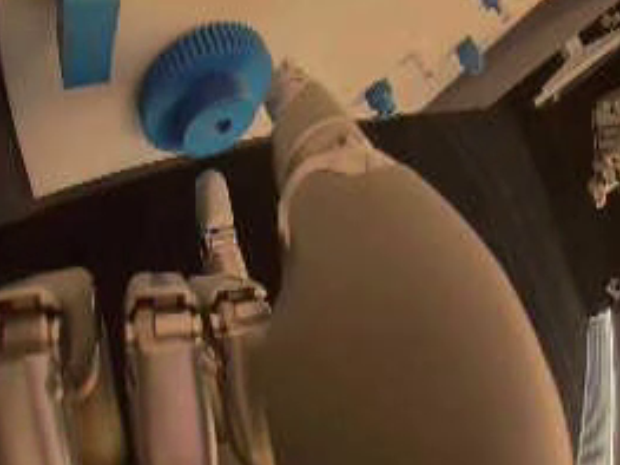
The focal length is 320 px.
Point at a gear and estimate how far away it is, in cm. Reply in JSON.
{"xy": [203, 90], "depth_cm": 11.0}
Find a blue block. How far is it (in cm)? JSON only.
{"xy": [88, 8], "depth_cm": 5.1}
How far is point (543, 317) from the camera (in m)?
1.343
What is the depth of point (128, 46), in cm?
9.0
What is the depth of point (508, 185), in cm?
151.3
